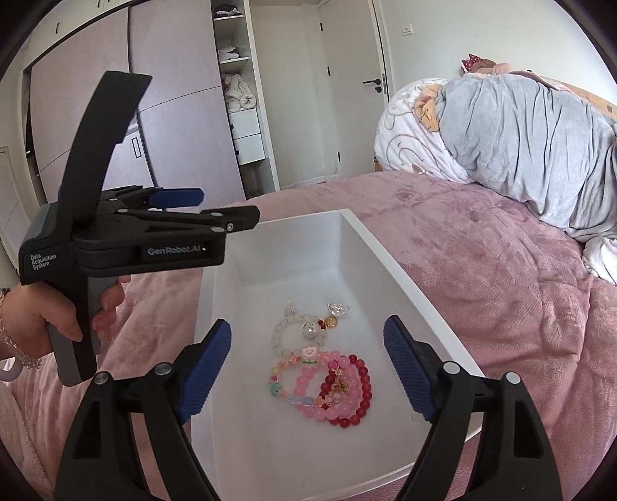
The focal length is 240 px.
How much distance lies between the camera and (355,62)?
146.4cm

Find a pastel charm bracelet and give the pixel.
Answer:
[282, 378]

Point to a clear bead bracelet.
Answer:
(287, 335)

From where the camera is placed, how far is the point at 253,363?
24.0 centimetres

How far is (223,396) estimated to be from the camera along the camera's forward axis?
5.79 inches

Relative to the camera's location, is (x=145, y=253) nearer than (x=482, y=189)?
Yes

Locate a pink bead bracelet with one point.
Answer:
(309,401)

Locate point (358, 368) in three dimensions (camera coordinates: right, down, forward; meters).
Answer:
(0.053, 0.118, 0.224)

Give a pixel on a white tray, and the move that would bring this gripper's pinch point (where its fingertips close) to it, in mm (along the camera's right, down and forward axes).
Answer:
(409, 293), offset (81, -6, 50)

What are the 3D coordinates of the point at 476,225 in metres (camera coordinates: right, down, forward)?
(0.365, -0.067, 0.417)

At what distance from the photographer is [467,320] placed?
0.827ft

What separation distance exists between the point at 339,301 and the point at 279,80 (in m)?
2.286

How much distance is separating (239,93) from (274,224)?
1638 mm

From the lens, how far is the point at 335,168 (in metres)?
2.487

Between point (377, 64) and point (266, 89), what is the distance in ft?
3.391

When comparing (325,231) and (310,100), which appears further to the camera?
(310,100)

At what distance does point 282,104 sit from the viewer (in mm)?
1918

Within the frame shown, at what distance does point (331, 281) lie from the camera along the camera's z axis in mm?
342

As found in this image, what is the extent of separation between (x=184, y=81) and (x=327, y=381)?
173.3cm

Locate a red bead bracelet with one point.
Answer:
(361, 389)

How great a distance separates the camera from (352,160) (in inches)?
86.86

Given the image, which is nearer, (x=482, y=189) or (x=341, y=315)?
(x=341, y=315)
